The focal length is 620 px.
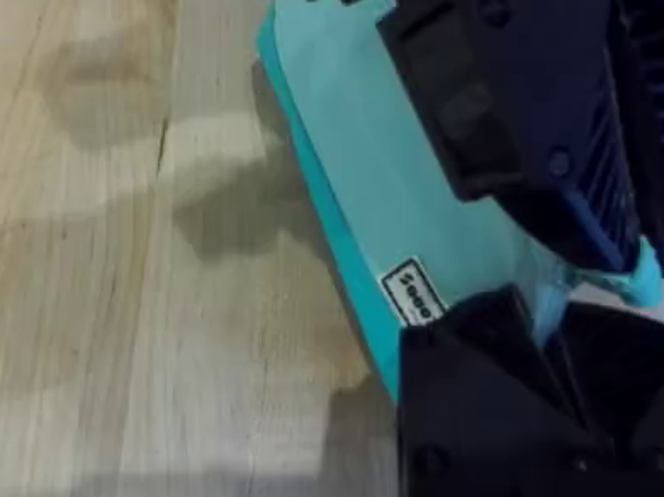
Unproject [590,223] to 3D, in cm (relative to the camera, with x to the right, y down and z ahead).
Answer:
(6.1, -0.6, 14.1)

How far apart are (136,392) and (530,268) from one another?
6.11 inches

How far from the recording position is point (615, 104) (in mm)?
143

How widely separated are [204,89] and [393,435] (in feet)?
0.599

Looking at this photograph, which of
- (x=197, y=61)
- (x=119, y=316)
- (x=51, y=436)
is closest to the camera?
(x=51, y=436)

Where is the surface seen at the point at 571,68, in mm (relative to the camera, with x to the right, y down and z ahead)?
(52, -39, 129)

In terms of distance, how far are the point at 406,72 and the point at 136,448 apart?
174 millimetres

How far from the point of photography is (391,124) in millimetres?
206

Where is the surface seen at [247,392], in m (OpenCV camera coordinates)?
(-0.033, 0.057, 0.247)

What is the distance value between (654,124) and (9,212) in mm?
245

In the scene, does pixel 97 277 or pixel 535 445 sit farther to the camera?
pixel 97 277

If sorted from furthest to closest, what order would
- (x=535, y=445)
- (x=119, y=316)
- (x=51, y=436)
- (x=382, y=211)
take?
(x=119, y=316), (x=51, y=436), (x=382, y=211), (x=535, y=445)

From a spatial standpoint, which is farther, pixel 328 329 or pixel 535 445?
pixel 328 329

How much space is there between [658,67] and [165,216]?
0.656ft

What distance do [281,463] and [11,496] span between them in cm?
9.2

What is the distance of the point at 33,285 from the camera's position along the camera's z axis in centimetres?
25.7

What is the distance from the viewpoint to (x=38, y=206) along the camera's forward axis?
27.1cm

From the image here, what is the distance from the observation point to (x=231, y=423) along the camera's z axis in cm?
24.1

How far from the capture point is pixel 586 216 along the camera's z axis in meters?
0.140

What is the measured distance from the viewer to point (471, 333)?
0.522 ft

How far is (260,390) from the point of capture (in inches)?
9.75

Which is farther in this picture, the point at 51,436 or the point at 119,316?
the point at 119,316

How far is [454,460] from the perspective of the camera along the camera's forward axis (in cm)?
12.5
